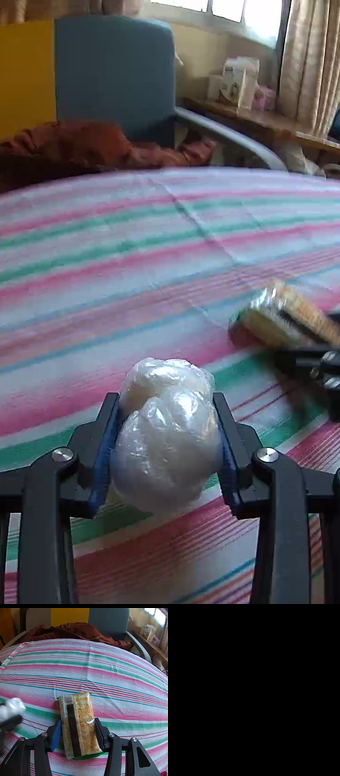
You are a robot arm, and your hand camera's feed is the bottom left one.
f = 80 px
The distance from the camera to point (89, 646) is 23.9 centimetres.
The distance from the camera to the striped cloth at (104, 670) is 18.6 centimetres.
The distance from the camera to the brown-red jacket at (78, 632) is 31.9 centimetres.
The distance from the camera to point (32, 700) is 13.2 centimetres.
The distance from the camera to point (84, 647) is 23.4 centimetres.
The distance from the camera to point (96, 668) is 18.6 centimetres.
